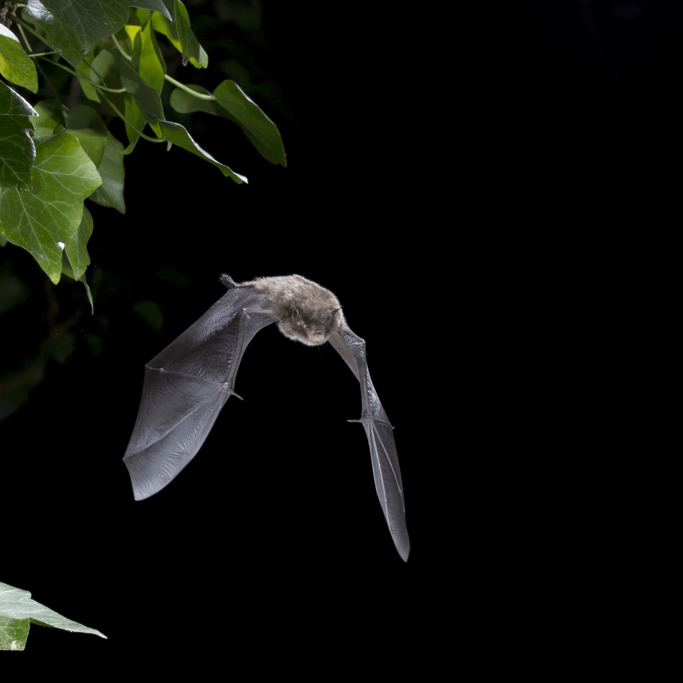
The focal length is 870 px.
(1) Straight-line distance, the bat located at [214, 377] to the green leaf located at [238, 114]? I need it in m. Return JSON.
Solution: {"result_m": 0.115}
